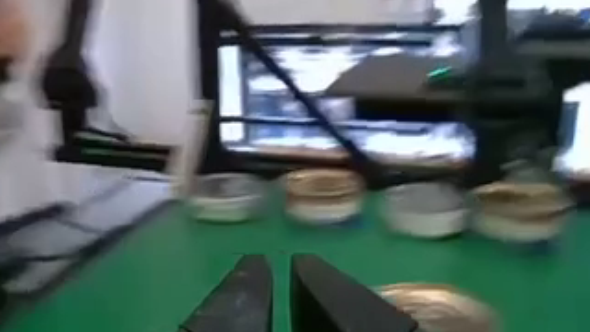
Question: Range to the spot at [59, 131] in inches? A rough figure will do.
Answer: ~35 inches

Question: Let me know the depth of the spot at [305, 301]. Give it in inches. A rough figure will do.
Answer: ~4 inches

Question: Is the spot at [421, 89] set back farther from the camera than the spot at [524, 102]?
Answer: yes

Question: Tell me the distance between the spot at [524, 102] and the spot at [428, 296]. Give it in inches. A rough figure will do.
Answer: ~14 inches

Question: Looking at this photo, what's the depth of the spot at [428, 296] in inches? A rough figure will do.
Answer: ~16 inches

